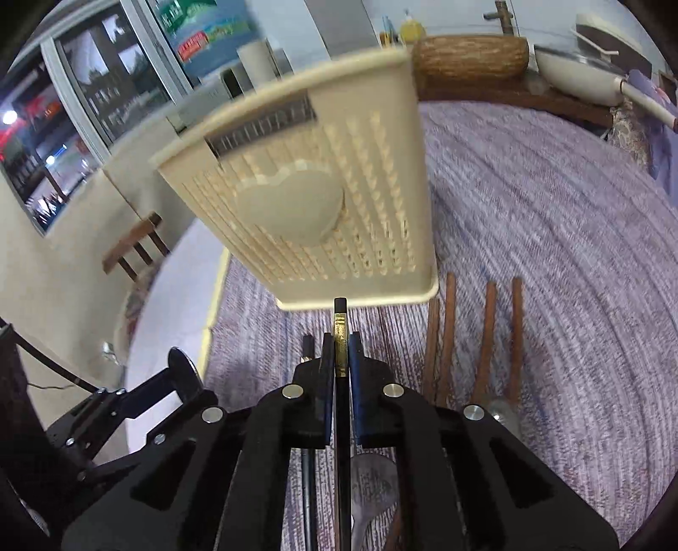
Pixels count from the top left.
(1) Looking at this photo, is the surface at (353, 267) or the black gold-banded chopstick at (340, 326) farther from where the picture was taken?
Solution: the surface at (353, 267)
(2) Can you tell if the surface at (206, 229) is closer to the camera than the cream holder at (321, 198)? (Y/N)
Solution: N
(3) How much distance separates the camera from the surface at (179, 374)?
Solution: 13.8 centimeters
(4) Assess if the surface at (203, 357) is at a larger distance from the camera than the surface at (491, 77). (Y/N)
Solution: N
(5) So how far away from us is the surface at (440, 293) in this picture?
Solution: 17.5 centimeters
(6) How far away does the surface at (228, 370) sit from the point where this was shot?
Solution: 19.3 centimeters
